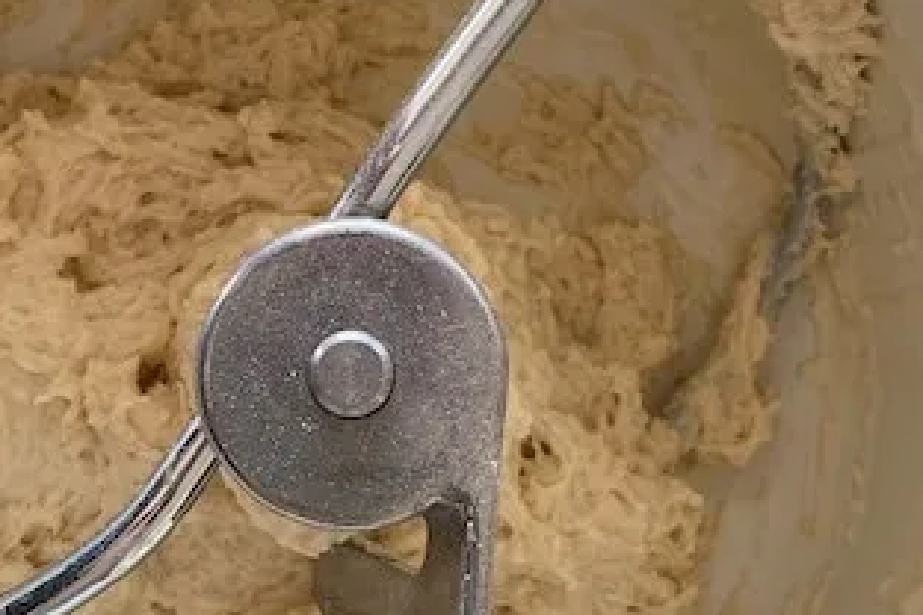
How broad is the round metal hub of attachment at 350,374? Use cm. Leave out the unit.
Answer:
4.0
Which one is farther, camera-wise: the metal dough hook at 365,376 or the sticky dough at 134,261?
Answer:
sticky dough
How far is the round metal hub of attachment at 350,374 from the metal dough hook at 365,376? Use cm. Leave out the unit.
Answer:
0.2
